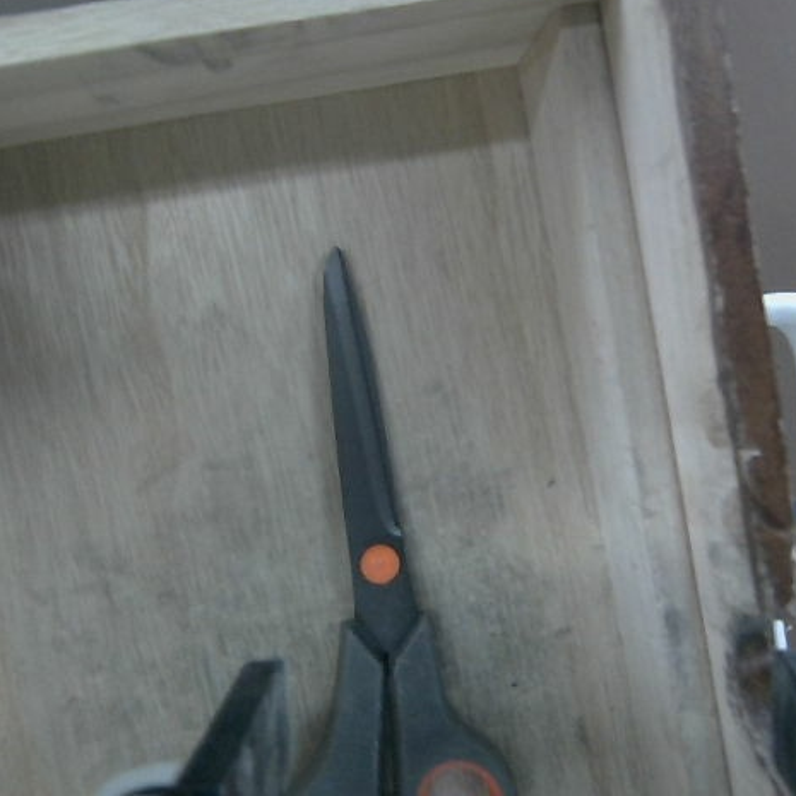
The move that takes the tool tip to the scissors at [396, 740], in its own frame, is 1.2 inches left, 1.5 inches down and 1.6 inches forward.
The approach depth from the fingertips to the blade at [387, 611] is about 1.7 inches.
The side offset from the fingertips to the blade at [387, 611] works out to 1.3 inches left.
